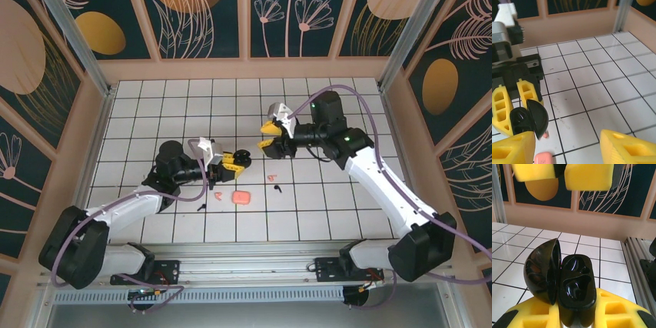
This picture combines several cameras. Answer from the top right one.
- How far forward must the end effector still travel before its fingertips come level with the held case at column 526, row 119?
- 51 millimetres
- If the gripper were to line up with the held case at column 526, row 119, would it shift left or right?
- left
